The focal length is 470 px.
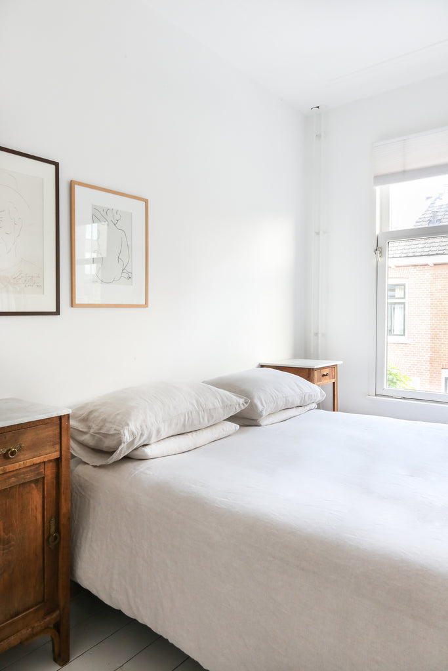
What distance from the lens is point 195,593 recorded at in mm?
1312

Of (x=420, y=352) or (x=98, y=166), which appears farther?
(x=420, y=352)

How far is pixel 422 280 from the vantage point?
126 inches

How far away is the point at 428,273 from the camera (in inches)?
125

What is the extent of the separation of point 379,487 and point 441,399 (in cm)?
189

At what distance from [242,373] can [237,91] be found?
1.79 meters

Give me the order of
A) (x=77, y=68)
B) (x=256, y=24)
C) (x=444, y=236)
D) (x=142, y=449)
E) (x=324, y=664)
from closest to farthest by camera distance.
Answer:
(x=324, y=664)
(x=142, y=449)
(x=77, y=68)
(x=256, y=24)
(x=444, y=236)

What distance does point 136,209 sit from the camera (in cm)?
228

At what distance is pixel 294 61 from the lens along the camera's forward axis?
2881 mm

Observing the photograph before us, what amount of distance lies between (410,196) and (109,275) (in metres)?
2.22

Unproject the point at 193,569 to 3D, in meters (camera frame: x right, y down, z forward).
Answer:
(-0.09, 0.67, 1.33)

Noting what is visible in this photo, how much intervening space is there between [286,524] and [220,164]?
224 centimetres

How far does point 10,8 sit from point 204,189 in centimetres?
124

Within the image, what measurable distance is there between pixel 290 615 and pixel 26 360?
4.32 feet

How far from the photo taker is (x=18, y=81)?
1.81 m

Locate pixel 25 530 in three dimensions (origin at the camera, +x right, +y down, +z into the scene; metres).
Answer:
(-0.60, 0.59, 1.42)

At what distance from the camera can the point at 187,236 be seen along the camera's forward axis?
8.55ft

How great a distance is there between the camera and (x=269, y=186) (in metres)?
3.28

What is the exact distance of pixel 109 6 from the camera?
2148 millimetres

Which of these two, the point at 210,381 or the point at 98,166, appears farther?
the point at 210,381

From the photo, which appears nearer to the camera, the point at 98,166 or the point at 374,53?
the point at 98,166

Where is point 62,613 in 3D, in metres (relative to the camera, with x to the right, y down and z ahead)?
(-0.52, 0.90, 1.50)

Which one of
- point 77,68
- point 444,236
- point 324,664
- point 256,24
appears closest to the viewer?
point 324,664
